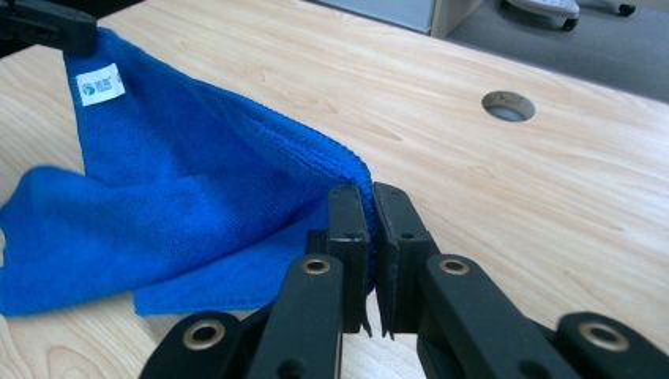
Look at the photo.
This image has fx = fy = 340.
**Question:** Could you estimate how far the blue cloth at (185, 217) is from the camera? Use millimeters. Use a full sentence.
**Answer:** The blue cloth at (185, 217) has a depth from the camera of 227 millimeters.

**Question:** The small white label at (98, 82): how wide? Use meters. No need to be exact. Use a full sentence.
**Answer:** The small white label at (98, 82) is roughly 0.02 meters across.

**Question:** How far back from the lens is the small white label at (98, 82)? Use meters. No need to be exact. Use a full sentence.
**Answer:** The distance between the lens and the small white label at (98, 82) is 0.23 meters.

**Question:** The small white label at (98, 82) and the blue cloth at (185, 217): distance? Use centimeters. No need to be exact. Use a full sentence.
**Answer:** Measured point to point, the small white label at (98, 82) and the blue cloth at (185, 217) are 11 centimeters apart.

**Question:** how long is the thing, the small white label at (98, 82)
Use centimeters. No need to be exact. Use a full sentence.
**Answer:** Lengthwise, the small white label at (98, 82) comes in at around 3 centimeters.

